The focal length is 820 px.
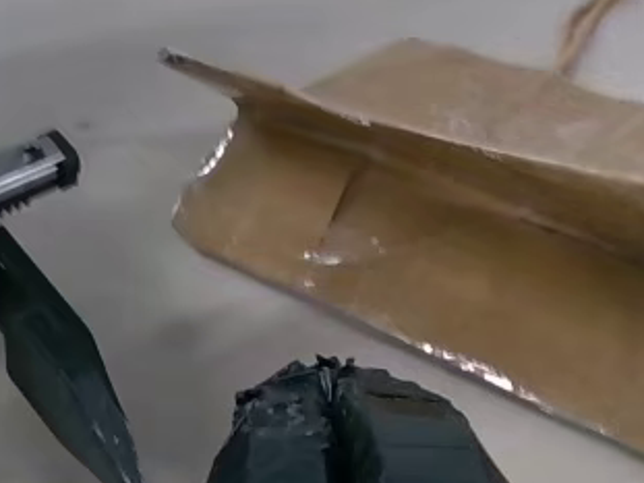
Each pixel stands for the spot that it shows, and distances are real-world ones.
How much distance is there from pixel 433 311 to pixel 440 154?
4.2 centimetres

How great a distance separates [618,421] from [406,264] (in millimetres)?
69

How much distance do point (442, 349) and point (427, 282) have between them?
2.1cm

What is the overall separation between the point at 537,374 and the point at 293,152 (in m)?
0.10

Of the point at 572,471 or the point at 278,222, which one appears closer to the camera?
the point at 572,471

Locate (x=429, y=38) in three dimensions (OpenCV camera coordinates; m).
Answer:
(0.040, -0.076, 0.325)

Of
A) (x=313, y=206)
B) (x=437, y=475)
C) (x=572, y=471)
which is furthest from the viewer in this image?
(x=313, y=206)

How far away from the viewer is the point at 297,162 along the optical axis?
0.831 feet

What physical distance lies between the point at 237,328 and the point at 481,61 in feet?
0.46

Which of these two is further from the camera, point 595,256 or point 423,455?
point 595,256

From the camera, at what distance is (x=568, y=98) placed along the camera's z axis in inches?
10.65

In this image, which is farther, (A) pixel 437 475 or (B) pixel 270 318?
(B) pixel 270 318

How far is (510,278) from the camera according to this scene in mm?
216

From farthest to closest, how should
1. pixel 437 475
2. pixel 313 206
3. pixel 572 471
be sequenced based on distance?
pixel 313 206 → pixel 572 471 → pixel 437 475

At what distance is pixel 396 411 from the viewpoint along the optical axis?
7.7cm

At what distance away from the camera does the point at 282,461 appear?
6.7 centimetres

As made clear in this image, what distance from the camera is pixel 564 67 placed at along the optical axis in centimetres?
28.8

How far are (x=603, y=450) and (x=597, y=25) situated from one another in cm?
18.1

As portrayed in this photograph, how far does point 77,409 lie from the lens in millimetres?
164

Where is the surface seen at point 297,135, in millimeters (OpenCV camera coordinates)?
(-8, -32, 258)

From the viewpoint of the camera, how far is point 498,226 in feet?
0.74

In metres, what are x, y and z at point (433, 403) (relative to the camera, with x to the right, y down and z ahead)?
(0.011, 0.017, 0.083)

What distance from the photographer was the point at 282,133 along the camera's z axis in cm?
26.1
